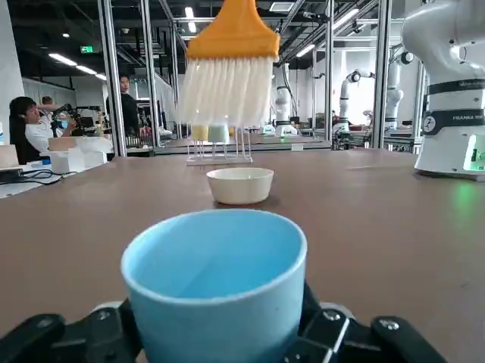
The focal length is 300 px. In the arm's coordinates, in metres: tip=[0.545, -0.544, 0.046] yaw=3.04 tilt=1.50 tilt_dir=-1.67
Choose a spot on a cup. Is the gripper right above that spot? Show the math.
Cup: at (216, 280)
Going straight down, the gripper lands at: (228, 280)
Gap right in the image ≈ -0.005 m
Gap up in the image ≈ -0.008 m
Image right, in the arm's axes = (cos(yaw), sin(yaw)) = (cos(3.04), sin(3.04)) = (-0.995, 0.101)
Image up, in the arm's axes = (-sin(yaw), cos(yaw)) = (-0.101, -0.995)
Move = gap right × image right + gap up × image up = -0.005 × (-0.995, 0.101) + (-0.008) × (-0.101, -0.995) = (0.006, 0.007) m
Goal = tip + move = (0.545, -0.544) + (0.006, 0.007) = (0.551, -0.537) m
Distance to move = √(0.006² + 0.007²) = 0.009 m
Lined up (within 0.02 m)? 0.009 < 0.02, so yes
